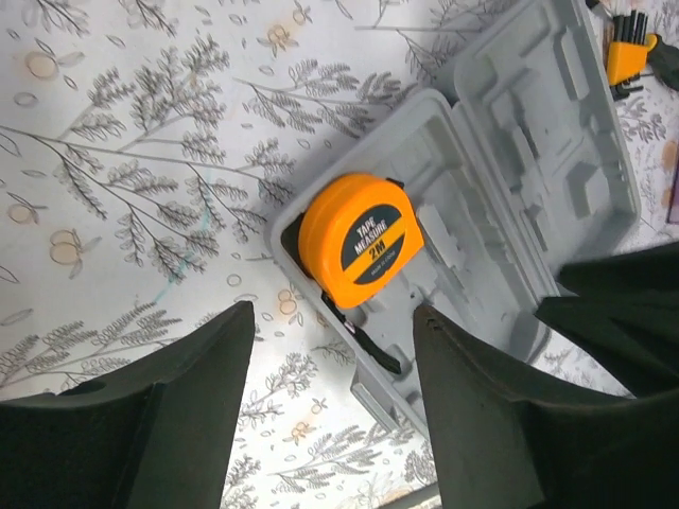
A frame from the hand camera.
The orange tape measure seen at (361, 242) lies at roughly 188 millimeters from the camera.
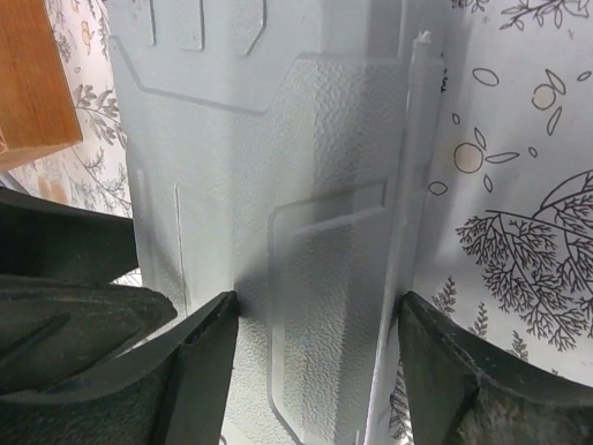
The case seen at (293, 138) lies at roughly 112 millimeters from the camera.
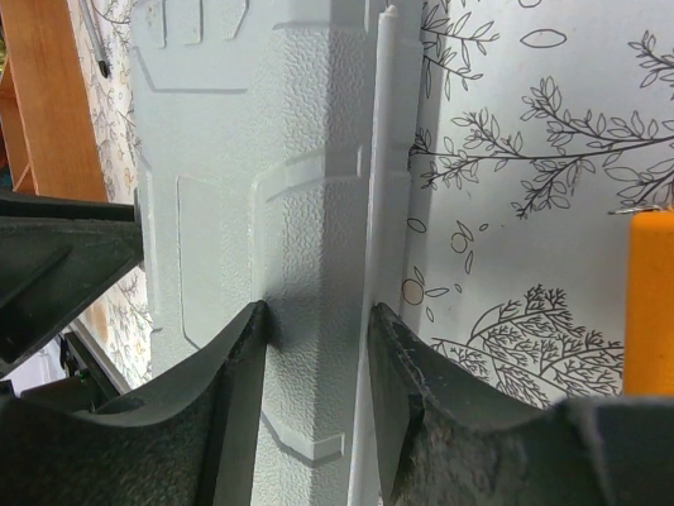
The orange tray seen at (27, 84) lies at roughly 357 millimeters from the camera.
